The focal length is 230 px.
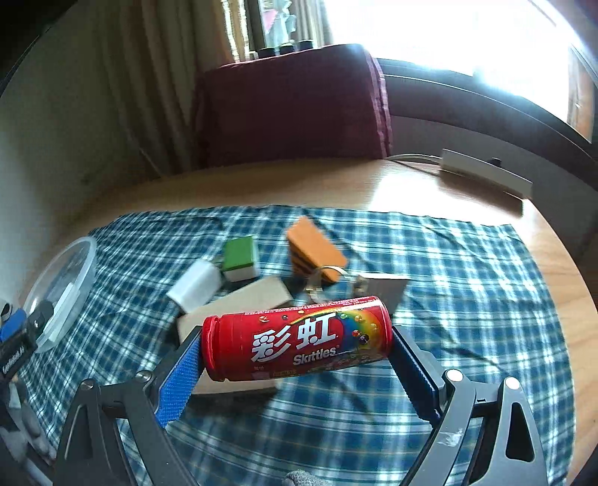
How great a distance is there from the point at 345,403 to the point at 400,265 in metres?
0.130

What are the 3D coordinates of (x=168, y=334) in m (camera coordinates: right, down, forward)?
(-0.112, 0.061, 0.166)

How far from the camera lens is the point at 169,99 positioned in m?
0.458

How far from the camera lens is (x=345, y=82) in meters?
0.318

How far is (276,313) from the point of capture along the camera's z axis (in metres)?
0.101

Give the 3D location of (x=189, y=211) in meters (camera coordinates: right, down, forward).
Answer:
(-0.162, -0.073, 0.303)

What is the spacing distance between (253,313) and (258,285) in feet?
0.244

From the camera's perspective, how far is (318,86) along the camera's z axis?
0.339 m

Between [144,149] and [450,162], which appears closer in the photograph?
[450,162]

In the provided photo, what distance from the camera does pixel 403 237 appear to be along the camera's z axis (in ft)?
0.731

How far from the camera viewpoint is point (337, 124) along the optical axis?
373 millimetres

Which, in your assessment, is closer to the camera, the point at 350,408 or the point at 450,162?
the point at 350,408

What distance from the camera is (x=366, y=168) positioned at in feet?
1.168

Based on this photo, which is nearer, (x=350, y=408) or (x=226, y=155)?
(x=350, y=408)

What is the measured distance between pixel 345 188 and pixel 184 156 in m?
0.570

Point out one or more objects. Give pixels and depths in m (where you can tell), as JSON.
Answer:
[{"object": "flat tan box", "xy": [239, 303], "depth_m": 0.167}, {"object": "rounded white block", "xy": [194, 286], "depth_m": 0.168}, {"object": "thin metal ring", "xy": [325, 278]}, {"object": "checked cloth", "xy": [467, 299], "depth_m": 0.157}, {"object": "green-topped cube", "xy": [240, 258], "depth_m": 0.199}, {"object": "orange slab", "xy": [316, 248], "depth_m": 0.190}]

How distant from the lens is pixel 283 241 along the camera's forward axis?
23.6 cm

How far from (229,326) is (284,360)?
0.095 ft
